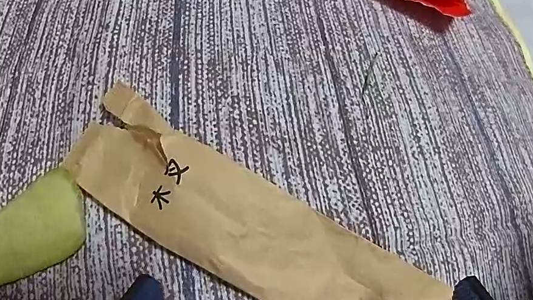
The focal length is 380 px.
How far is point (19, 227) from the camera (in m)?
0.111
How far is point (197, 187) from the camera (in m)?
0.124
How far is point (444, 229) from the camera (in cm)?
16.2
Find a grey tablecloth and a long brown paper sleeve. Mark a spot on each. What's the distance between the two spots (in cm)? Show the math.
Grey tablecloth: at (255, 27), depth: about 17.9 cm
Long brown paper sleeve: at (266, 241), depth: about 12.9 cm
Difference across the image: about 10.0 cm
Depth difference = 17.9 - 12.9 = 5.0 cm
Total distance = sqrt(difference across the image^2 + depth difference^2) = sqrt(10.0^2 + 5.0^2) = 11.2 cm
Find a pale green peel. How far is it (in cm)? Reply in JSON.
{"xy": [11, 241], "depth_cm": 10.8}
